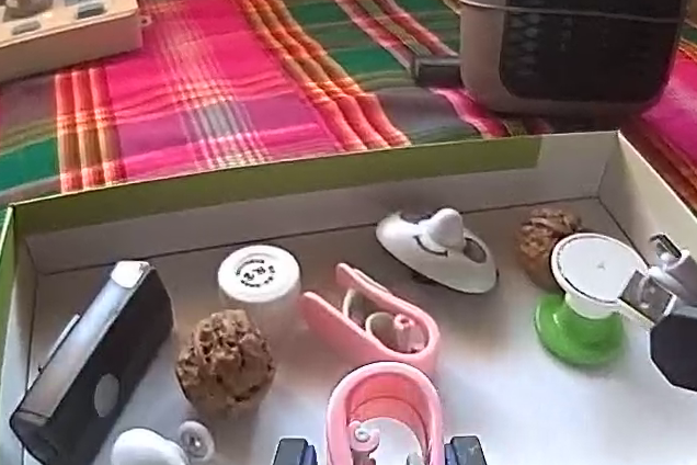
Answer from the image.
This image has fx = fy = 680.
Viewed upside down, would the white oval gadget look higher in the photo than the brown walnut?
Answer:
no
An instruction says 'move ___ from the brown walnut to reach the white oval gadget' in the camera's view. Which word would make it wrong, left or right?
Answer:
left
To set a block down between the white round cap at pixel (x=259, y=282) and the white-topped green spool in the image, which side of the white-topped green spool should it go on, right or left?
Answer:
left
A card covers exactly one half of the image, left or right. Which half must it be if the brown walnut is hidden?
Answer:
left
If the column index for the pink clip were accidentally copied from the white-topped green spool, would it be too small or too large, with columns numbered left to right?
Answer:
too large
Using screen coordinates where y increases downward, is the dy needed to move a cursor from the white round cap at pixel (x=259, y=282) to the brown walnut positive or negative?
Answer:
positive
